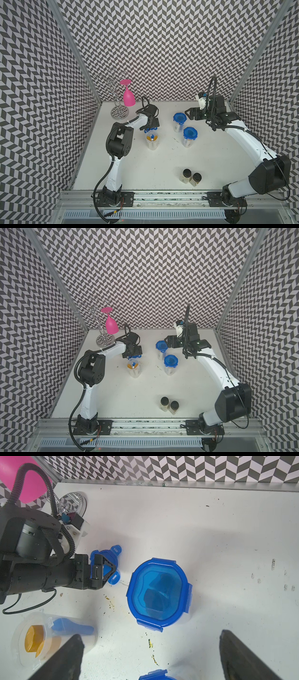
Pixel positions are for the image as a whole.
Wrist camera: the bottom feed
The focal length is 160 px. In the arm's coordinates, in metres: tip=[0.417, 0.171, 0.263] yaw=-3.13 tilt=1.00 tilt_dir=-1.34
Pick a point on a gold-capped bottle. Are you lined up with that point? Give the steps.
Gold-capped bottle: pixel (34, 638)
Going straight down, the gripper lands at: (186, 643)
Offset right in the image ≈ -0.257 m
Offset up in the image ≈ 0.005 m
Image right, in the arm's axes = (cos(yaw), sin(yaw)) = (cos(-3.13), sin(-3.13)) = (-1.000, -0.012)
Image up, in the arm's axes = (-sin(yaw), cos(yaw)) = (0.012, -1.000)
Move = offset right × image right + offset up × image up = -0.257 × (-1.000, -0.012) + 0.005 × (0.012, -1.000) = (0.257, -0.002) m
New position = tip + move = (0.417, 0.171) + (0.257, -0.002) = (0.674, 0.169) m
Length of the move = √(0.257² + (-0.002)²) = 0.257 m
Lined up (within 0.02 m)? 0.257 ≥ 0.02, so no
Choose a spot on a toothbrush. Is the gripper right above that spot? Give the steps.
Toothbrush: pixel (73, 627)
Going straight down, the gripper lands at: (186, 643)
Offset right in the image ≈ -0.205 m
Offset up in the image ≈ 0.022 m
Image right, in the arm's axes = (cos(yaw), sin(yaw)) = (cos(-3.13), sin(-3.13)) = (-1.000, -0.012)
Image up, in the arm's axes = (-sin(yaw), cos(yaw)) = (0.012, -1.000)
Move = offset right × image right + offset up × image up = -0.205 × (-1.000, -0.012) + 0.022 × (0.012, -1.000) = (0.205, -0.020) m
New position = tip + move = (0.417, 0.171) + (0.205, -0.020) = (0.622, 0.151) m
Length of the move = √(0.205² + (-0.020)²) = 0.206 m
Lined up (within 0.02 m)? 0.206 ≥ 0.02, so no
